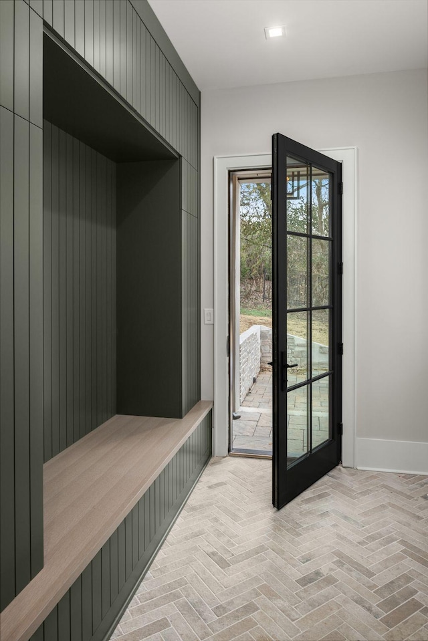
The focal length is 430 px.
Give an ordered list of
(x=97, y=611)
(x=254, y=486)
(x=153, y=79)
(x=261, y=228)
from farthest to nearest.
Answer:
1. (x=261, y=228)
2. (x=254, y=486)
3. (x=153, y=79)
4. (x=97, y=611)

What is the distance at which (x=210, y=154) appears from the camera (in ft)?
10.9

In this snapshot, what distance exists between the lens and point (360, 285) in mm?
3170

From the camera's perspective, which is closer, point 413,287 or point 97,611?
point 97,611

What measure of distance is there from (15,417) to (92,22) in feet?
4.90

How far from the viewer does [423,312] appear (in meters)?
3.08

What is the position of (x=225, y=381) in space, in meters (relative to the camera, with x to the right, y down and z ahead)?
(0.09, 0.47, 3.32)

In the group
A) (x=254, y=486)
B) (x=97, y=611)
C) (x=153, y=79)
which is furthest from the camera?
(x=254, y=486)

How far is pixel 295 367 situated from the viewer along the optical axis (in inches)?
111

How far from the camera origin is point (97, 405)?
2.77 meters

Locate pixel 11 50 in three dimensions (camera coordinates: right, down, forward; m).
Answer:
(-0.56, -0.74, 1.19)

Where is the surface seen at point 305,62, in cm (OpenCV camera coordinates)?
(61, -173, 292)

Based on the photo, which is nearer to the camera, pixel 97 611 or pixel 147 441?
pixel 97 611

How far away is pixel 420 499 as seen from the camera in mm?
2701

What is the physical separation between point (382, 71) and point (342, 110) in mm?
357

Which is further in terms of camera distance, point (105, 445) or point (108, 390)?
point (108, 390)

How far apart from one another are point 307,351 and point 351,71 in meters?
1.99

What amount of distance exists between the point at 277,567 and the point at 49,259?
1.88 meters

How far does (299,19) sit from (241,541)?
9.43ft

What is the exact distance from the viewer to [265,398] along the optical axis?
18.0 feet

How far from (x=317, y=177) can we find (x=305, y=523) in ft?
7.15

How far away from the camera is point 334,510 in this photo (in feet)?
8.45

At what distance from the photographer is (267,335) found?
689 cm
